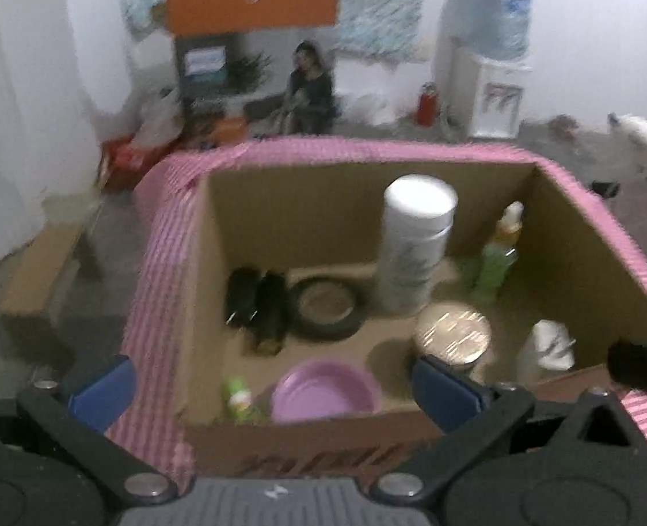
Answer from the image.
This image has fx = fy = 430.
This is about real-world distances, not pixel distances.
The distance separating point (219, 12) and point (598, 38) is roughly 187.0 centimeters.
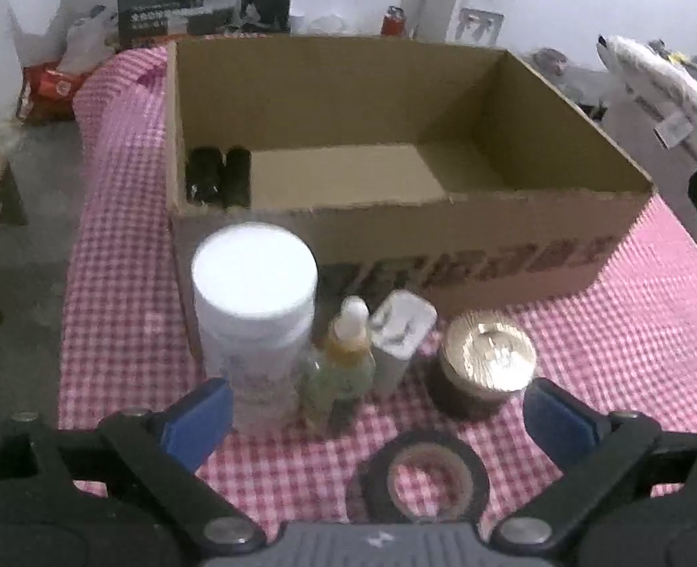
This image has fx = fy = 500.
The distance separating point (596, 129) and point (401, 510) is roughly 29.7 centimeters.
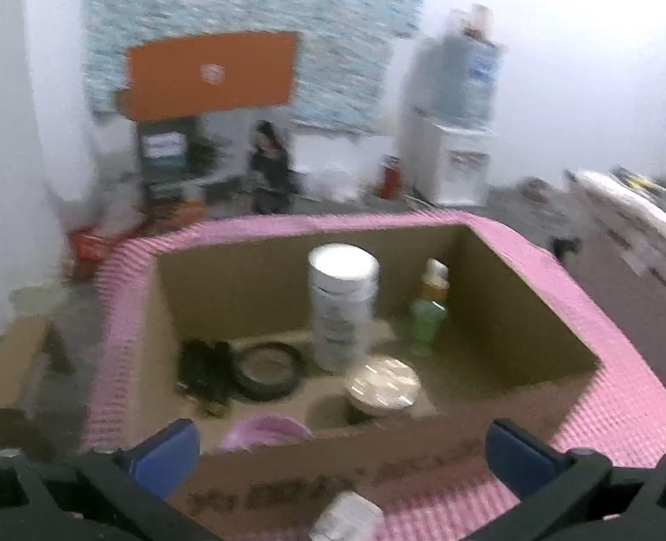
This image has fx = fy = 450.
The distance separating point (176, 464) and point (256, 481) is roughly 12.9 centimeters.
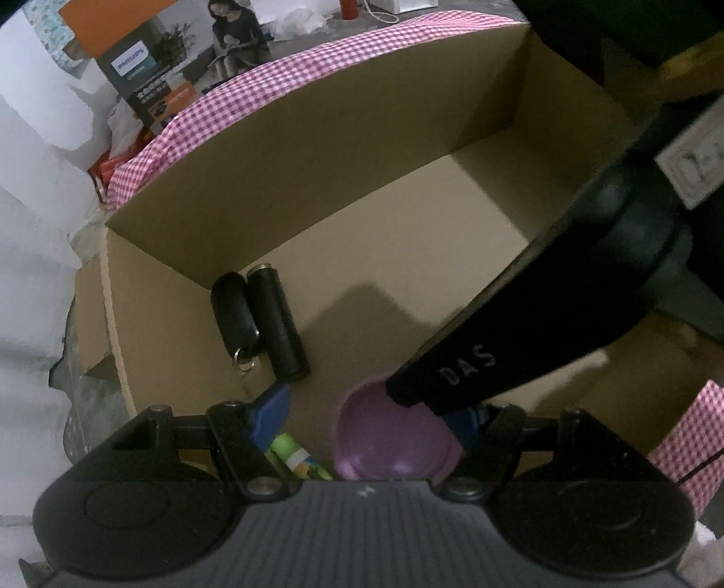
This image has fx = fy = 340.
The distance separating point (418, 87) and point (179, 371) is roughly 21.6 centimeters.
